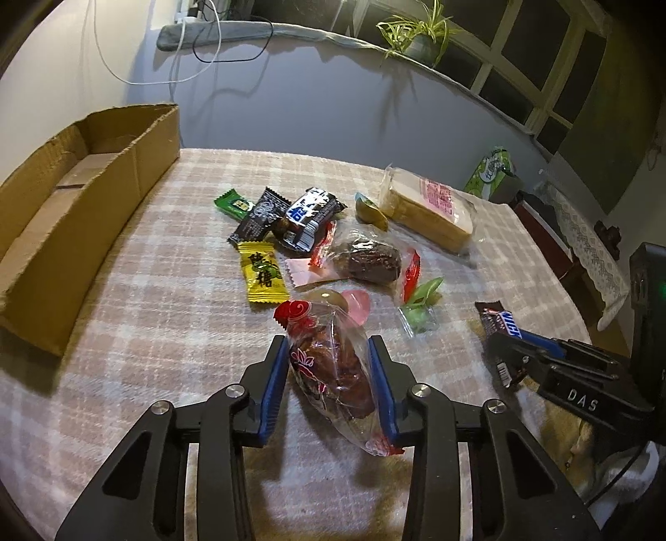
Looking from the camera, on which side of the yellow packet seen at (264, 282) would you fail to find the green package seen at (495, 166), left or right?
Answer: left
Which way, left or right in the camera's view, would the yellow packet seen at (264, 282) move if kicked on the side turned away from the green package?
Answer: right
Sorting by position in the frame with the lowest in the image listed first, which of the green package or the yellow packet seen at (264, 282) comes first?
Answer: the yellow packet
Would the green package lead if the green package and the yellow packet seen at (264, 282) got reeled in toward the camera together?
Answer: no
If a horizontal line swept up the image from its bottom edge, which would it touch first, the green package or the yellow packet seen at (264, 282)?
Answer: the yellow packet
